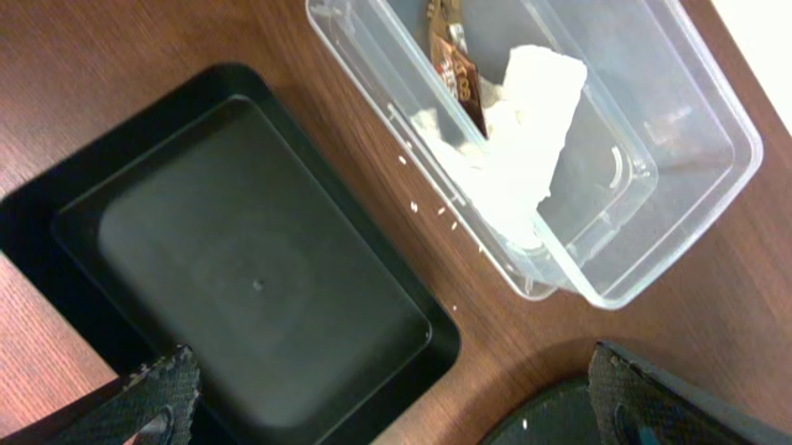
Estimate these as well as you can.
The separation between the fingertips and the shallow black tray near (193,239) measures 10.0 in.
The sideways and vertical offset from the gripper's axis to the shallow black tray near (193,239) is 5.9 in to the left and 2.7 in down.
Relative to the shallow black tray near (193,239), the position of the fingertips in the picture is lower.
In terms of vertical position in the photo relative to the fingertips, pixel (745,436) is further down.
